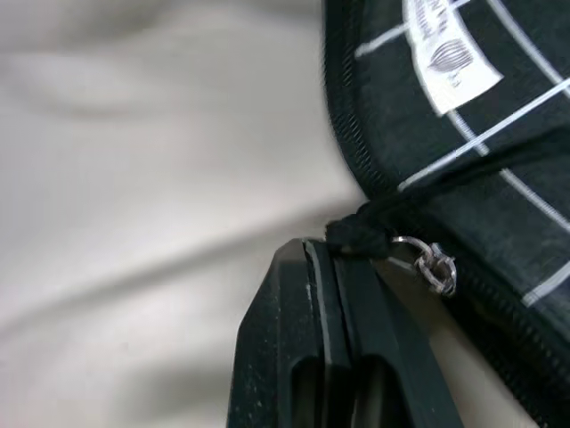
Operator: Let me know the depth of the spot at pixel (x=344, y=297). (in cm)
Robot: It's 6.6 cm away.
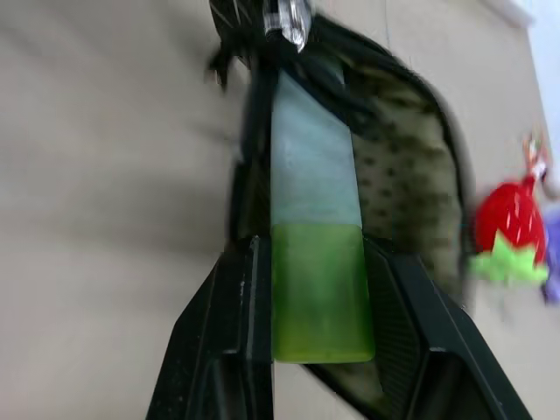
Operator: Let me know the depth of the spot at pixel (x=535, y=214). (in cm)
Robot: It's 33.7 cm away.
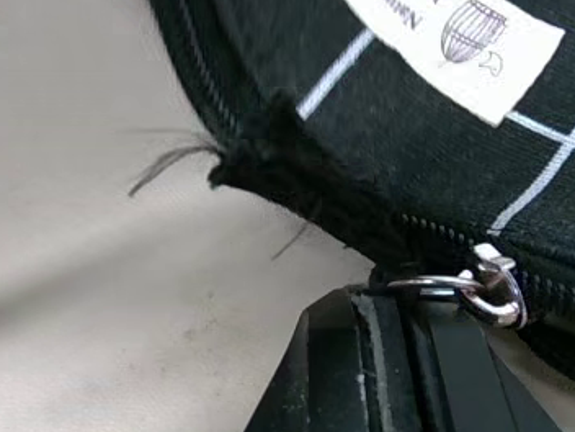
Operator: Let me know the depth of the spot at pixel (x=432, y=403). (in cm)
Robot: It's 6.3 cm away.
